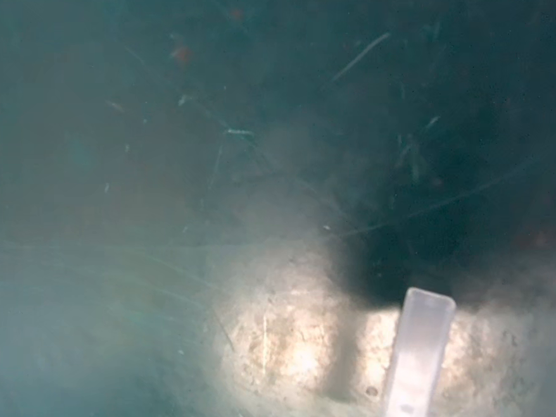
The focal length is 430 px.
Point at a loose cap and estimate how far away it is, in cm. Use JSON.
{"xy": [416, 373], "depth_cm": 10.9}
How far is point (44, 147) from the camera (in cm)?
13.1
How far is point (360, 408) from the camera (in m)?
0.123
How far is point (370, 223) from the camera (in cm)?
10.5
